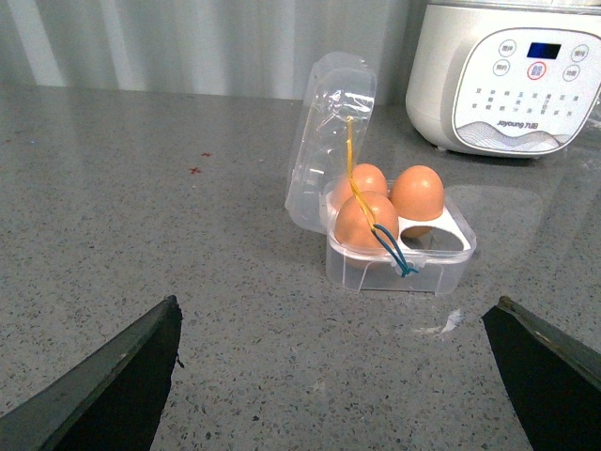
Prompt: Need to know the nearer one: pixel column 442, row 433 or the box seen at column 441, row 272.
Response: I'd say pixel column 442, row 433.

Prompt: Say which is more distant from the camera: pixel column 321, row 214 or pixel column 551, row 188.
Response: Farther: pixel column 551, row 188

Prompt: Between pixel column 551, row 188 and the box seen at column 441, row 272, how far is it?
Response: Best guess: 27 cm.

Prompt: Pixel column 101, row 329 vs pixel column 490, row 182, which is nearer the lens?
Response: Should be pixel column 101, row 329.

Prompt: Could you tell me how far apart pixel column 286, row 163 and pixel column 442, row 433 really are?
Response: Roughly 32 cm in a straight line.

